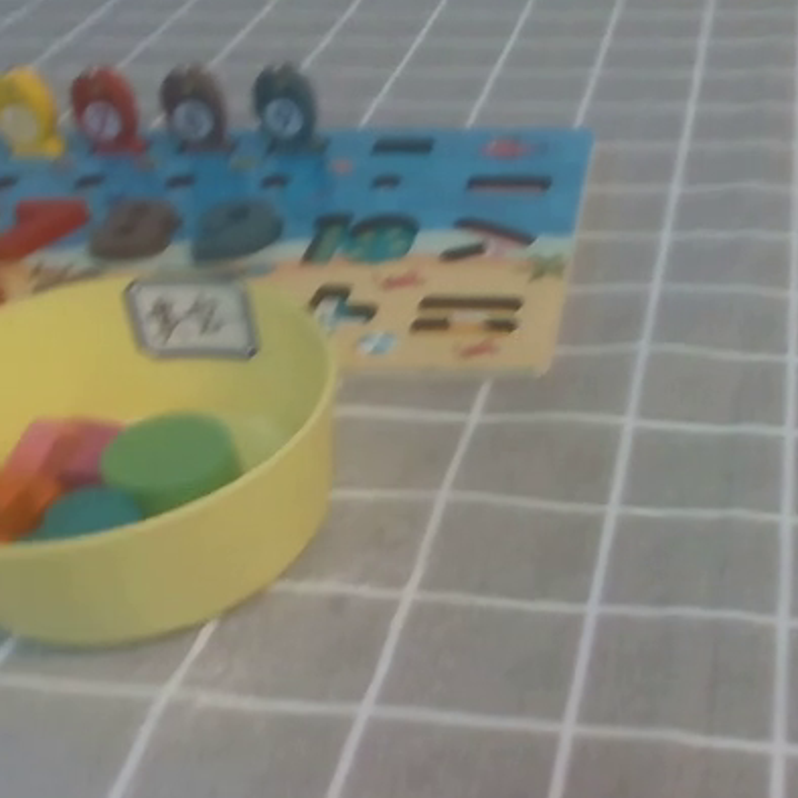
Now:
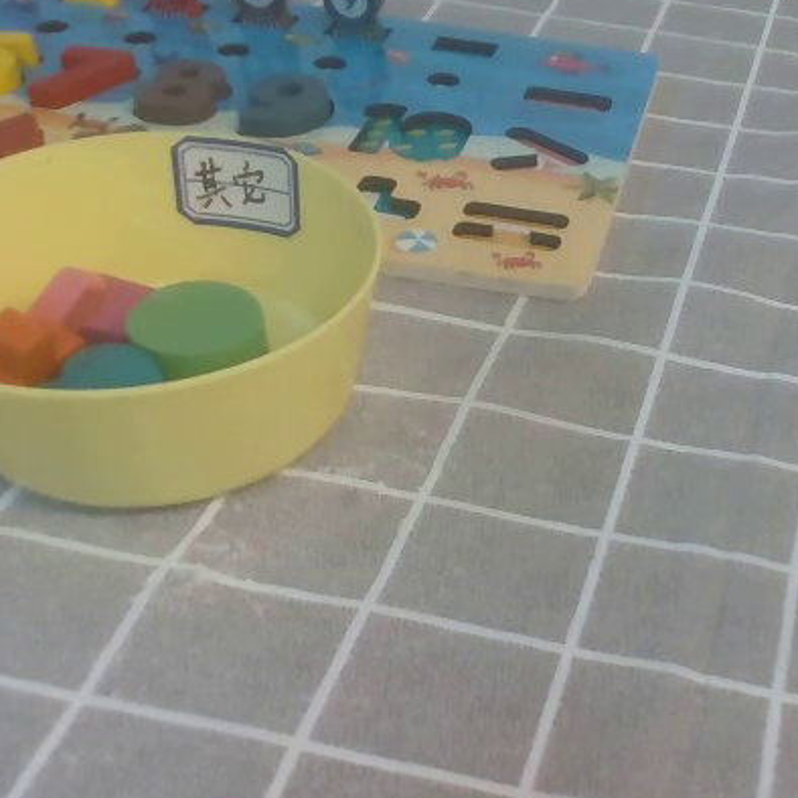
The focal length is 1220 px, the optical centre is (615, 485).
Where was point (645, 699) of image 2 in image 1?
[648, 769]
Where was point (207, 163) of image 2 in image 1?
[158, 302]
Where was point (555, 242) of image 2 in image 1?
[512, 324]
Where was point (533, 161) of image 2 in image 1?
[481, 248]
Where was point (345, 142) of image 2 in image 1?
[298, 255]
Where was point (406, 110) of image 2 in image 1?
[353, 216]
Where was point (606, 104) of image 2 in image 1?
[546, 182]
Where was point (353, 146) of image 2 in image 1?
[306, 258]
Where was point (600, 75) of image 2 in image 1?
[540, 155]
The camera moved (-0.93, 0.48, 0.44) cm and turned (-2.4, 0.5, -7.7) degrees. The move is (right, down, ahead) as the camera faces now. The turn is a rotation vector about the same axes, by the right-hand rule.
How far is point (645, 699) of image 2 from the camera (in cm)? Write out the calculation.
Match in image 1: (648, 769)
Lens distortion: small
Corrected for the turn = (648, 769) rotated by (2.4, -0.5, 7.7) degrees = (603, 717)
Disparity in x = 603 - 645 = -42 px
Pixels from centre = 603 - 615 = -12 px
Depth = (focal length * move right - pixels from centre * move ahead) / disparity = (1220 * (-0.93) - (-12) * 0.44) / (-42) = (-1134.6 - (-5.28)) / (-42) = -1129.32 / (-42) = 26.9 cm
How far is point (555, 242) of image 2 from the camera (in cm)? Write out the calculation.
Match in image 1: (512, 324)
Lens distortion: small
Corrected for the turn = (512, 324) rotated by (2.4, -0.5, 7.7) degrees = (527, 259)
Disparity in x = 527 - 555 = -28 px
Pixels from centre = 527 - 615 = -88 px
Depth = (focal length * move right - pixels from centre * move ahead) / disparity = (1220 * (-0.93) - (-88) * 0.44) / (-28) = (-1134.6 - (-38.72)) / (-28) = -1095.88 / (-28) = 39.1 cm
